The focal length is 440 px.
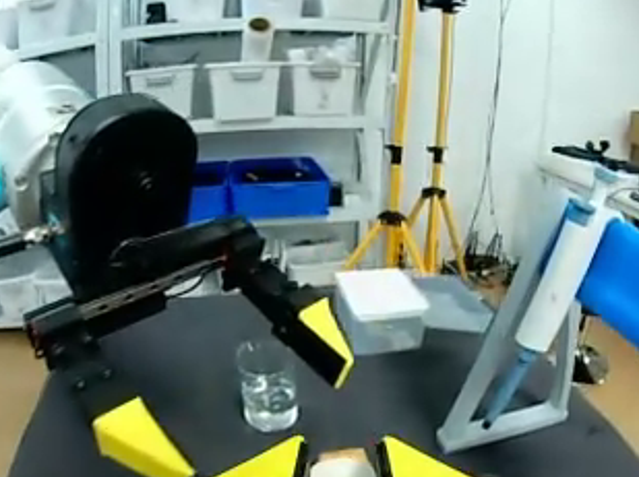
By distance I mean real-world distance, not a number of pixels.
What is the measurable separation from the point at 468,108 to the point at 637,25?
1.753 metres

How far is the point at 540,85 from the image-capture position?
7.944 ft

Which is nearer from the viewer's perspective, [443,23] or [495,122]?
[443,23]

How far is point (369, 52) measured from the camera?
6.708ft

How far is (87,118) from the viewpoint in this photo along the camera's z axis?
16.8cm

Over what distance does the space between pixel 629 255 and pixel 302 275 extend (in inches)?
74.15

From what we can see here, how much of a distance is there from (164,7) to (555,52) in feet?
7.562

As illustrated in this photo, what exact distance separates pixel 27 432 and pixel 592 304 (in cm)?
58.7

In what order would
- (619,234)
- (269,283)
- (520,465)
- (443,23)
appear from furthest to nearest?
(443,23)
(520,465)
(619,234)
(269,283)

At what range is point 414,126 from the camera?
2.335 m

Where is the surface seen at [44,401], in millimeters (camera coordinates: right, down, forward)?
(-354, 194, 445)

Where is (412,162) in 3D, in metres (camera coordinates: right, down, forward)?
(0.519, -0.439, 2.406)

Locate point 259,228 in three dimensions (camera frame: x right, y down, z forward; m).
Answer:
(-0.300, -0.054, 2.174)

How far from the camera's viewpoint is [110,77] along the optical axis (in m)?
1.542

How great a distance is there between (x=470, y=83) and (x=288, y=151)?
1.123m

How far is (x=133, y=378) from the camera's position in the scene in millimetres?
508

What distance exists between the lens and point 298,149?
7.680ft

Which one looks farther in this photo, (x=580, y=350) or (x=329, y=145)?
(x=329, y=145)

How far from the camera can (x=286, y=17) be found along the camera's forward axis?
5.394 feet

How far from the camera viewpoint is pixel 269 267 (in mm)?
233

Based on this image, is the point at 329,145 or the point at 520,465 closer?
the point at 520,465

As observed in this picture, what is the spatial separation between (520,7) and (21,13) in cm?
267.3

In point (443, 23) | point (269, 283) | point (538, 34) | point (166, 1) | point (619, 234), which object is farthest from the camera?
point (538, 34)
